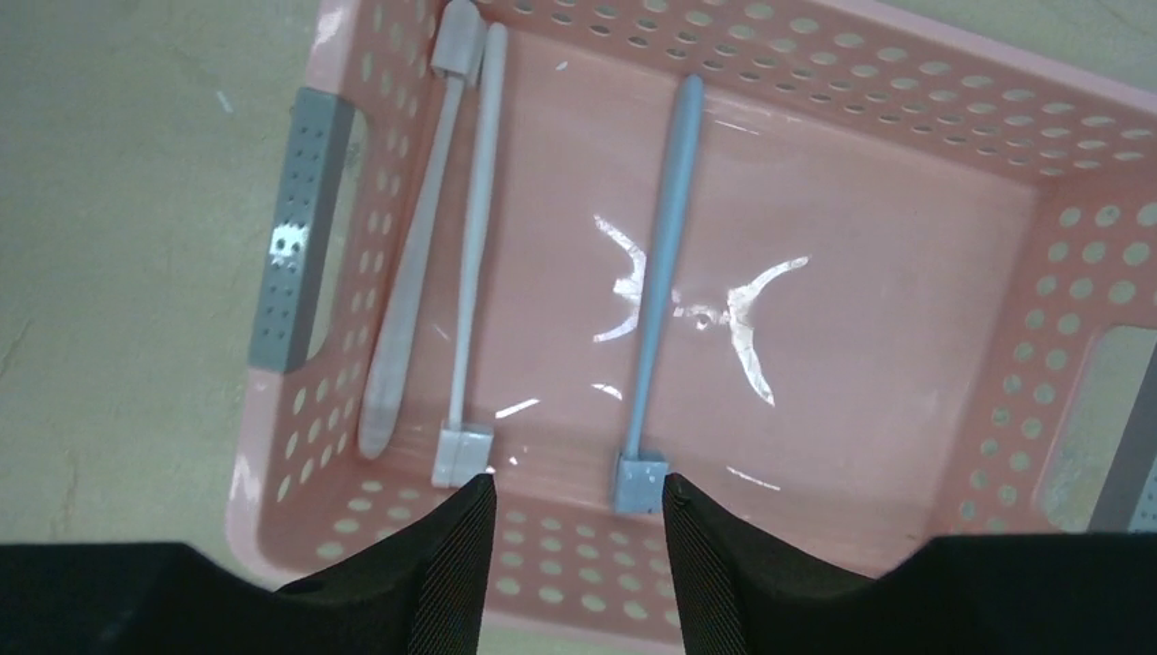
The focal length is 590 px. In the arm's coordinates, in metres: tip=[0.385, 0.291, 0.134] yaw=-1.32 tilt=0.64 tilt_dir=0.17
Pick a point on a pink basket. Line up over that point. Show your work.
Pink basket: pixel (917, 265)
Going straight down, the gripper lands at: (565, 393)
Error right in the picture ≈ 0.158 m
Error up in the picture ≈ 0.054 m
Picture right, in the arm's axes = (cos(yaw), sin(yaw)) = (cos(-1.32), sin(-1.32)) = (0.248, -0.969)
Picture up, in the arm's axes = (-sin(yaw), cos(yaw)) = (0.969, 0.248)
Move = error right × picture right + error up × picture up = 0.158 × (0.248, -0.969) + 0.054 × (0.969, 0.248) = (0.092, -0.140) m
Target = tip + move = (0.385, 0.291) + (0.092, -0.140) = (0.477, 0.151) m
Length of the move = √(0.092² + (-0.140)²) = 0.168 m
Already lined up (within 0.02 m)? 0.168 ≥ 0.02, so no
